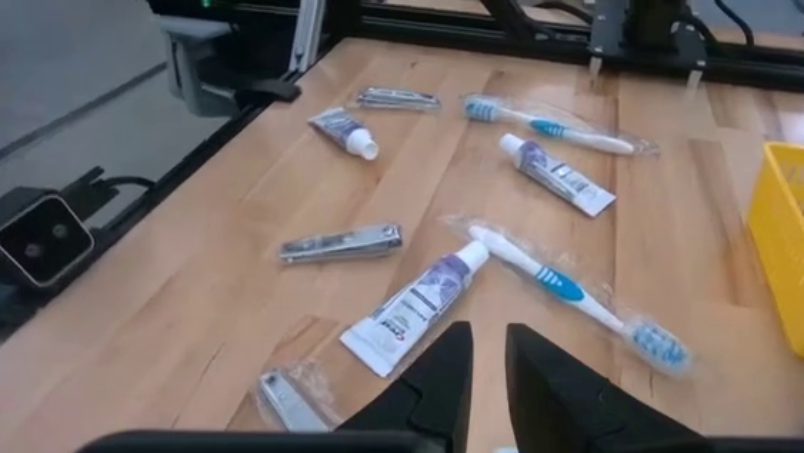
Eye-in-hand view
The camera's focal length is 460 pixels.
The white-and-blue tube at (x=417, y=303) - right of the hand or not? True or false?
Answer:
false
What forward distance along the tool axis separates the fingertips from the white toothbrush at (x=579, y=293)?
Answer:
15.8 cm
From the wrist camera, does the white toothbrush at (x=579, y=293) show up left or right of the gripper?
Answer:
right
Along the gripper's forward direction, how far do the fingertips have left to the white-and-blue tube at (x=417, y=303)?
Answer:
14.5 cm
